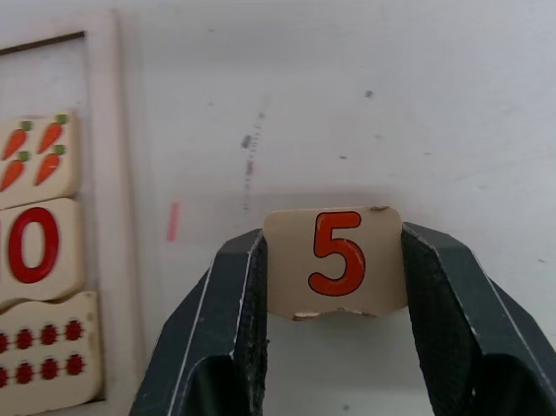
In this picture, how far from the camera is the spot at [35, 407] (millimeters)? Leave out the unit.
98

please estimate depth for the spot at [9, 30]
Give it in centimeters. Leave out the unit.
13.2

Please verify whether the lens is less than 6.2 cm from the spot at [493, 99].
no

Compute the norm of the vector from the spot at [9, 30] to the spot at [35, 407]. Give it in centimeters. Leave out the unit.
11.8

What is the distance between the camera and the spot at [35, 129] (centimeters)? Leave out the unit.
11.8

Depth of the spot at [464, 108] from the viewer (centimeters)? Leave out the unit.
11.0

